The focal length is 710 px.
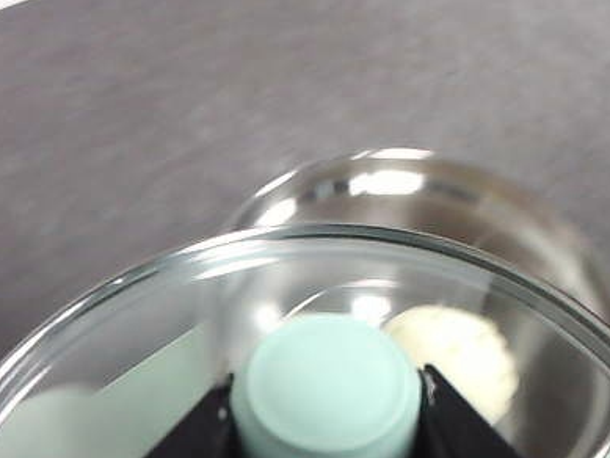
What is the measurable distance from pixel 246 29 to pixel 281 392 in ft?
1.78

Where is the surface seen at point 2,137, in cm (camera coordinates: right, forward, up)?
(-20.7, 49.8, 6.3)

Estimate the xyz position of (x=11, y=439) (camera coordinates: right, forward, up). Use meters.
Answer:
(-0.060, 0.150, -0.043)

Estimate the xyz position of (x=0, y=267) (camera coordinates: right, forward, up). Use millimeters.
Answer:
(-178, 426, -23)

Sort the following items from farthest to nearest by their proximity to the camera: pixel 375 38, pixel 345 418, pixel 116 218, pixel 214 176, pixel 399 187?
1. pixel 375 38
2. pixel 214 176
3. pixel 116 218
4. pixel 399 187
5. pixel 345 418

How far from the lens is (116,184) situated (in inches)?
18.78

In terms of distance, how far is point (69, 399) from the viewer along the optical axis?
15.8 cm

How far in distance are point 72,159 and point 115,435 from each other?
361 mm

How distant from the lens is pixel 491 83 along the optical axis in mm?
585

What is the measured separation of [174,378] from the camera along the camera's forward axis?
0.545 ft

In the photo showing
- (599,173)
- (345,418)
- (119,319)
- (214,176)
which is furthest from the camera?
(599,173)

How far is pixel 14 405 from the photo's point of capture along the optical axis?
0.15 meters

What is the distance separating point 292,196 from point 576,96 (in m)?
0.39

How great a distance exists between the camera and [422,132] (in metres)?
0.54

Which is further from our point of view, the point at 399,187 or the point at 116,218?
the point at 116,218

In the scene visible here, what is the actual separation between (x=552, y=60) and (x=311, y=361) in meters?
0.57

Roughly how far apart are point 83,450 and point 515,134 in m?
0.46

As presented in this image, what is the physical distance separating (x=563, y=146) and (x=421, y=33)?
0.554ft

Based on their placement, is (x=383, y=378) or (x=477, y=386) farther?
(x=477, y=386)

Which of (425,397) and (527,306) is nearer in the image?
(425,397)

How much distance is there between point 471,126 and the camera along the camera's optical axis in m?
0.55

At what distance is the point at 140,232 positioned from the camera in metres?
0.45

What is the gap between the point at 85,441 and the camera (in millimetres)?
157
